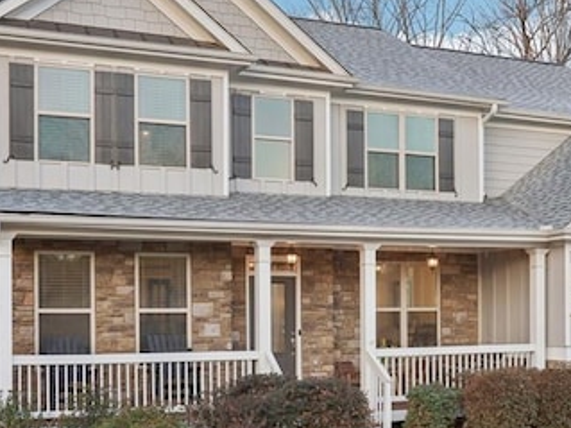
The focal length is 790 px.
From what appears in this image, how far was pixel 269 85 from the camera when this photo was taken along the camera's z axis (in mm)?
12530

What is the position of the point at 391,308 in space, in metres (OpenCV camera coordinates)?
(1.83, 1.64, 13.52)

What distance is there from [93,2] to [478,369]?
7572mm

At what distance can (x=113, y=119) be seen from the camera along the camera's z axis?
11108 mm

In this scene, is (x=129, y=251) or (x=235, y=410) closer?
(x=235, y=410)

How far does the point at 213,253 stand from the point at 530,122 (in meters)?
6.94

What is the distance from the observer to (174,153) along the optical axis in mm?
11432

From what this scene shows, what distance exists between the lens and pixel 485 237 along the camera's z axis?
11.7m

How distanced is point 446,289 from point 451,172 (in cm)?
204

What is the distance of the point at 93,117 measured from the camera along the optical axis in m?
11.0

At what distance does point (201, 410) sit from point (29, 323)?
12.8 feet

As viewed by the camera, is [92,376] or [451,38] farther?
[451,38]

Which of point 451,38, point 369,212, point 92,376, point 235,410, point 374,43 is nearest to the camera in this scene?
point 235,410

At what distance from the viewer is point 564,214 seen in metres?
12.2

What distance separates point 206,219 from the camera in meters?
10.3

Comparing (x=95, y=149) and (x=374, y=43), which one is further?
(x=374, y=43)

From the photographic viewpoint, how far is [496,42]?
93.1 feet

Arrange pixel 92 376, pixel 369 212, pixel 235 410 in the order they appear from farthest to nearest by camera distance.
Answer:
pixel 369 212 > pixel 92 376 > pixel 235 410

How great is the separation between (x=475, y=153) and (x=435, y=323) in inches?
122

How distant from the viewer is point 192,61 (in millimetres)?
11420

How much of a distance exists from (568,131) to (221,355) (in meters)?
8.85

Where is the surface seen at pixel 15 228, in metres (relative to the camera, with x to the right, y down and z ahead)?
(-3.22, 0.18, 9.46)

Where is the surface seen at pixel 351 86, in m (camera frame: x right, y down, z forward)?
(1.08, -2.05, 12.90)
